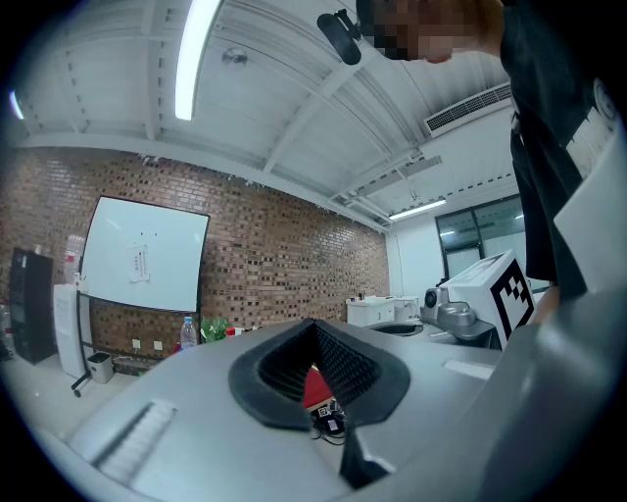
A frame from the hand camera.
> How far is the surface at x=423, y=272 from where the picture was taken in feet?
10.6 feet.
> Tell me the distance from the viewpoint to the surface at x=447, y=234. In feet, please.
The depth is 10.1 feet.
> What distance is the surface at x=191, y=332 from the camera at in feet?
It's 1.5 feet away.
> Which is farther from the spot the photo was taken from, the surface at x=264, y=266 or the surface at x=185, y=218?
Farther: the surface at x=264, y=266
